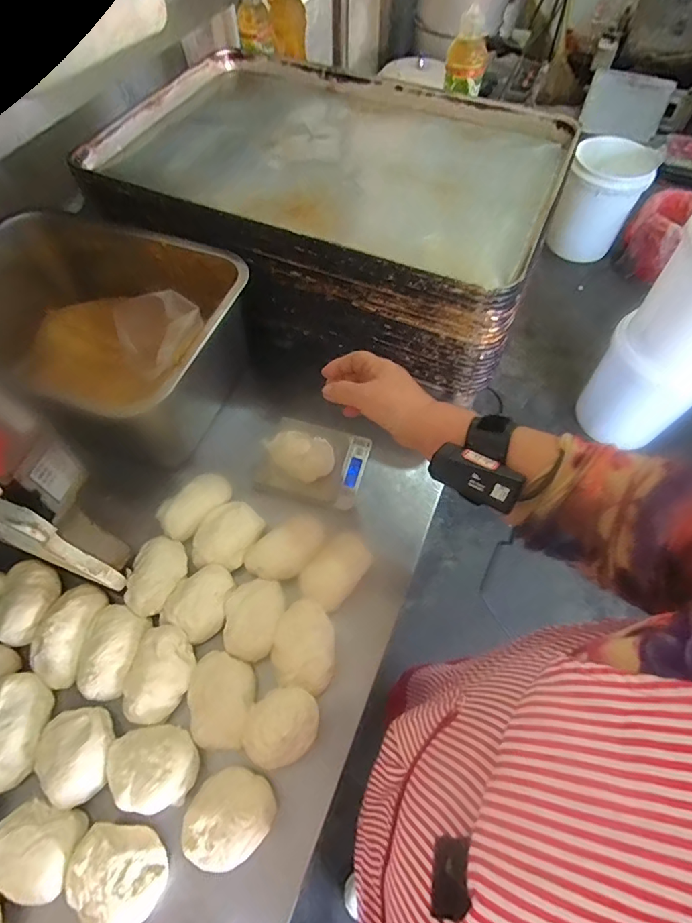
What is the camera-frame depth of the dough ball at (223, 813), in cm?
40.1
